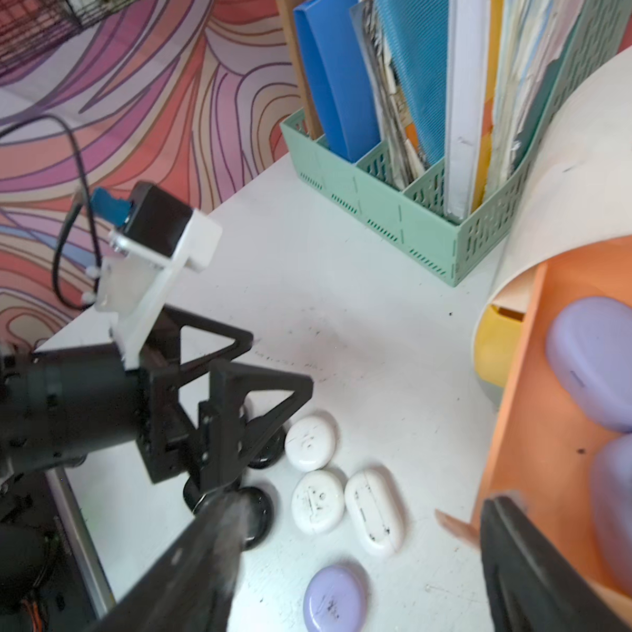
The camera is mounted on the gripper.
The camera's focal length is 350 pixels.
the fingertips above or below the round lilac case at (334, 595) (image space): Above.
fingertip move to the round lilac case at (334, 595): Left: 2.8 cm, then down: 22.7 cm, then forward: 9.8 cm.
